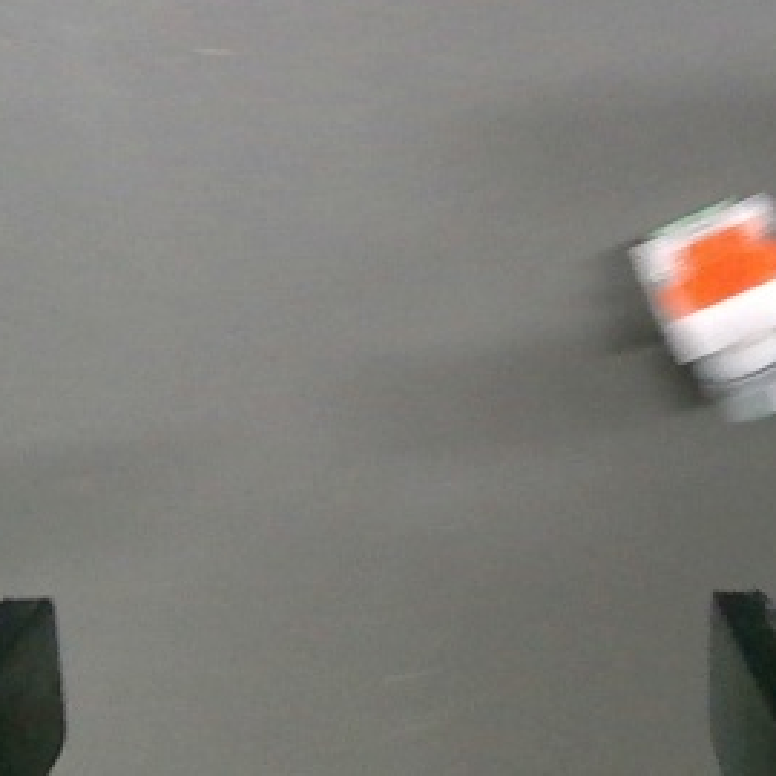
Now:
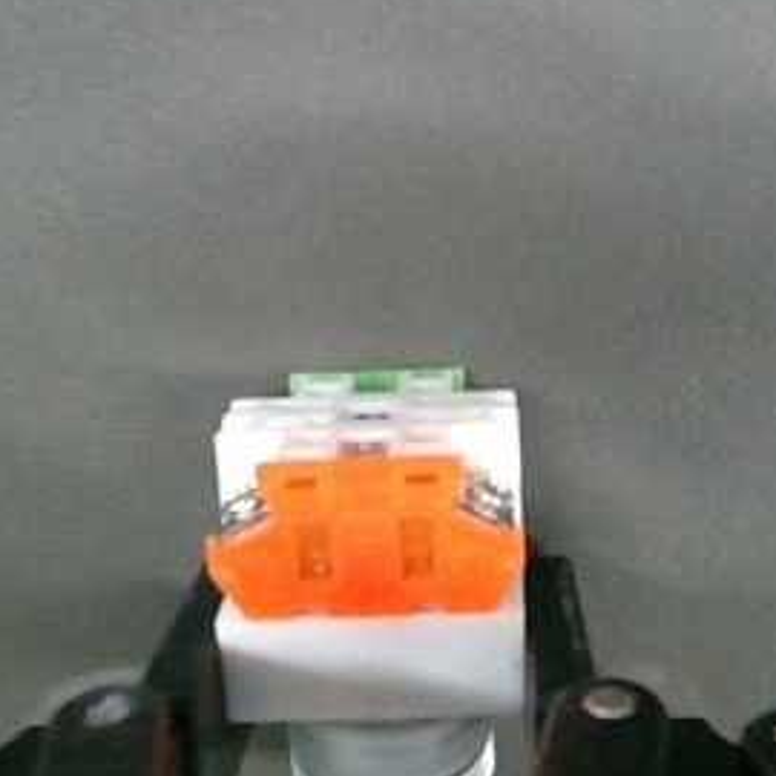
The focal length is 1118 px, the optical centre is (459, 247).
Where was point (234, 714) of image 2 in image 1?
on the gripper
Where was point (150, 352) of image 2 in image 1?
[615, 235]
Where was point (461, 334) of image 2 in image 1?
[738, 175]
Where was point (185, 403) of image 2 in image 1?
[636, 251]
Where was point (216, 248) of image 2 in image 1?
[627, 181]
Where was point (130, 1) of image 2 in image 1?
[562, 97]
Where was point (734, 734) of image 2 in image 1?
on the gripper
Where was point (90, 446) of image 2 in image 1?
[603, 286]
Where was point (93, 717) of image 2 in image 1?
on the gripper
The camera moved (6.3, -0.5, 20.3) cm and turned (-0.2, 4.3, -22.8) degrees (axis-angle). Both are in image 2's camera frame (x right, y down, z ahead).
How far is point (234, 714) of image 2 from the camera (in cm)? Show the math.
Match in image 1: it moves with the camera, so can't triangulate
Depth by eye ≈ 13.6 cm
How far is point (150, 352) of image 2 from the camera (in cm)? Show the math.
Match in image 1: (615, 235)
Lens distortion: small
Corrected for the turn = (615, 235) rotated by (0.2, -4.3, 22.8) degrees = (526, 276)
Shift in x = 526 − 150 = 376 px
Pixels from centre = 526 − 459 = 67 px
Depth = (focal length × move right − pixels from centre × move ahead) ÷ shift = (1118 × 6.3 − 67 × 20.3) ÷ 376 = (7043.4 − 1360.1) ÷ 376 = 5683.3 ÷ 376 = 15.1 cm
